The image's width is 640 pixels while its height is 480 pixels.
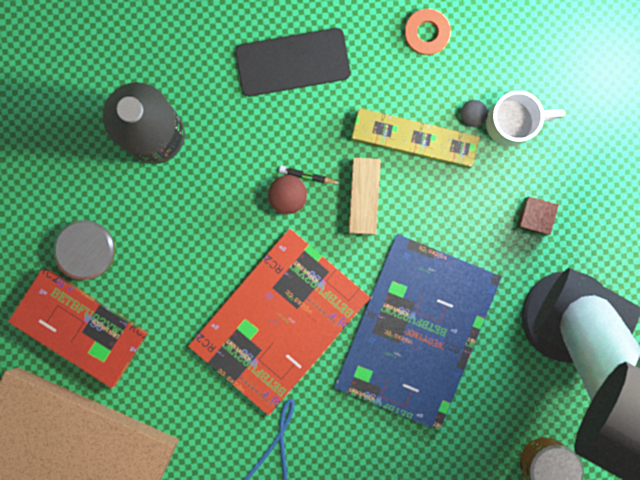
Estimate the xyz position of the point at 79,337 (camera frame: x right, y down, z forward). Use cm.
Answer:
(-34.1, 13.8, 206.2)

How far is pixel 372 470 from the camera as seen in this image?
2.10 metres

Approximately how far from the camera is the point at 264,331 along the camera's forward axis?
2087 millimetres

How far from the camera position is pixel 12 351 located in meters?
2.10

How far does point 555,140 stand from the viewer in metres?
2.12

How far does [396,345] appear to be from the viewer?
209.5cm

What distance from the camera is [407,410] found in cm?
209.2

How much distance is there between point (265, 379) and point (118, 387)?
0.699 ft

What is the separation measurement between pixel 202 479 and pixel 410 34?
708 mm

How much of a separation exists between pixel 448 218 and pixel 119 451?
574mm

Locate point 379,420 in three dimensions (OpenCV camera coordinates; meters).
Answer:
(0.086, 0.261, 2.102)

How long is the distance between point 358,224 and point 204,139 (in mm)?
258

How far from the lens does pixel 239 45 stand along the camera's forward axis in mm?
2106

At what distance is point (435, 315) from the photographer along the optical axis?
209.7 centimetres
